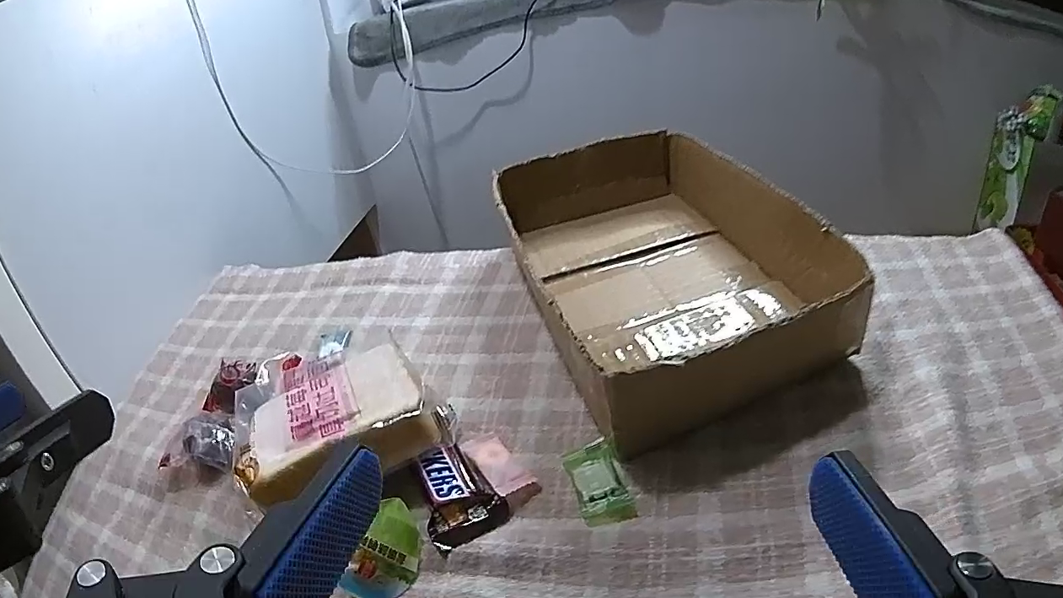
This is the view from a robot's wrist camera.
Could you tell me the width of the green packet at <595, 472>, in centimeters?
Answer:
2.5cm
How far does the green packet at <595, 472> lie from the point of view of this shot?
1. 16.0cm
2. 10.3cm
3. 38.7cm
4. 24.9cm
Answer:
4
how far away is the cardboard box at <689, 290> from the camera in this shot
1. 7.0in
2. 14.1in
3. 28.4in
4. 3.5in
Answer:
2
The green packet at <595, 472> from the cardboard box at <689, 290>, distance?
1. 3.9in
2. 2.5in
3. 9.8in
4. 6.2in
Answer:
4
